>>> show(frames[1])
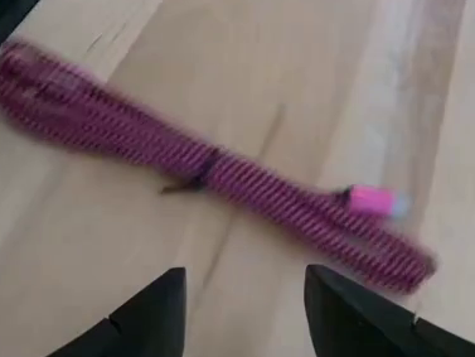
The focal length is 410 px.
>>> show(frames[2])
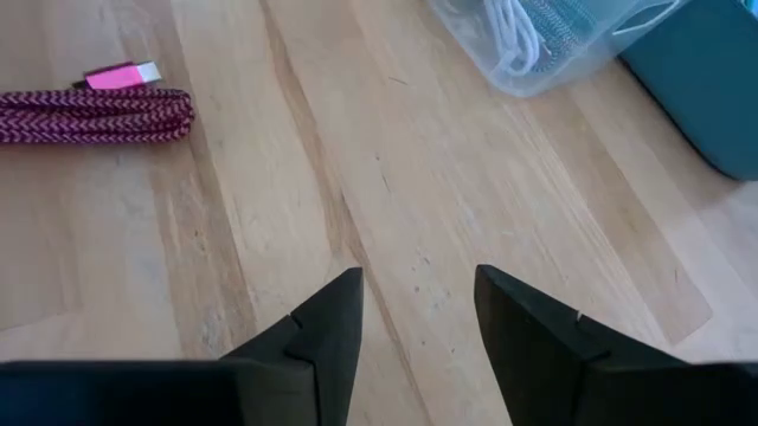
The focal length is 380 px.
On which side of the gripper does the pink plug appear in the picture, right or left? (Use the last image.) Left
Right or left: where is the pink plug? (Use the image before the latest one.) Right
